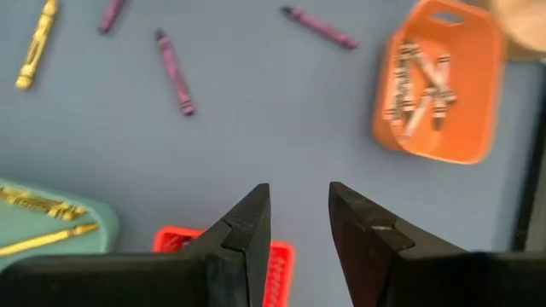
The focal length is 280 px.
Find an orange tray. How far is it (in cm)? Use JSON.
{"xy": [469, 37], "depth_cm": 30.1}
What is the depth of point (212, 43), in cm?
28.7
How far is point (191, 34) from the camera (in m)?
0.283
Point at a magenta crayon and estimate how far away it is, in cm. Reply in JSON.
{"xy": [164, 42], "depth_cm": 27.4}
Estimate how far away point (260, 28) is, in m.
0.296
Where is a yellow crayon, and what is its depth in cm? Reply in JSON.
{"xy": [23, 83], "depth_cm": 24.8}
